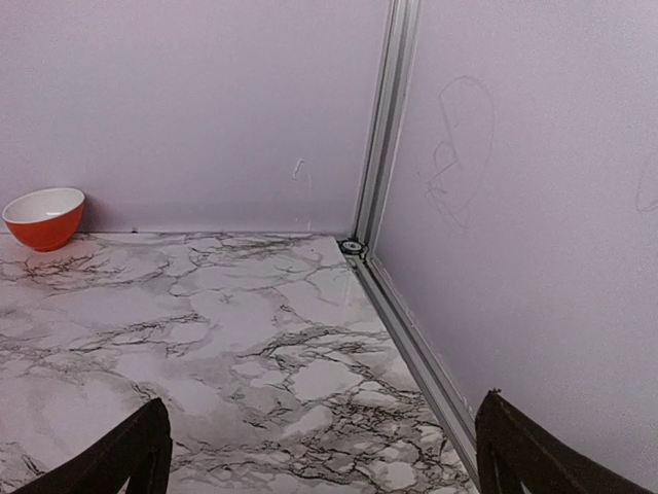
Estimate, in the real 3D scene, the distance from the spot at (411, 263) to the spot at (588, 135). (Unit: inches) 10.8in
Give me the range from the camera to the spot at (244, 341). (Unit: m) 0.296m
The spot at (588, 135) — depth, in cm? 18.6cm
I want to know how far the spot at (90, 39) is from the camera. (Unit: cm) 33.6cm
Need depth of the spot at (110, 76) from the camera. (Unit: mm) 367mm
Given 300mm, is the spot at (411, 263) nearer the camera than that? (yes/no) no
